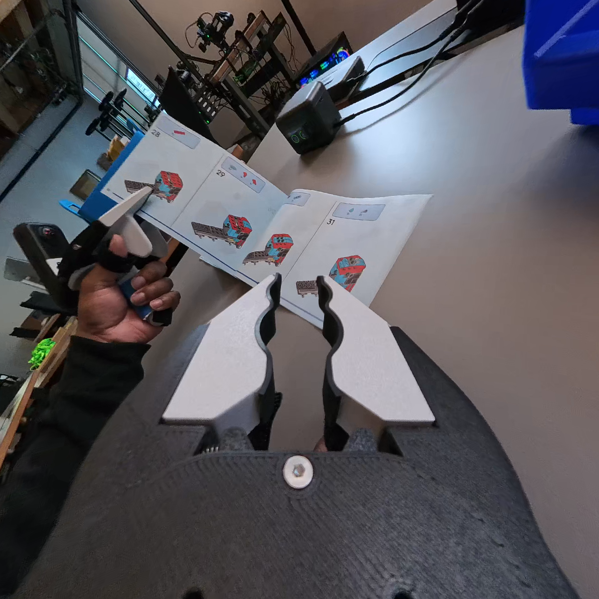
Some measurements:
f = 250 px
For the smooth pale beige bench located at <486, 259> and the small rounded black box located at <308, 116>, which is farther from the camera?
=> The more distant is the small rounded black box.
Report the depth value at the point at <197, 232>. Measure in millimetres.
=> Around 295 millimetres.
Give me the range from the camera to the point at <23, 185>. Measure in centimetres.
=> Roughly 463.1 centimetres from the viewpoint.
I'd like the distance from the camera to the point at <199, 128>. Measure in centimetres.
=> The depth is 120.9 centimetres.
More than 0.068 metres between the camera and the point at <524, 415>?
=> Yes
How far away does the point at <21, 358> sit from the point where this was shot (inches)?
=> 185.6 inches.
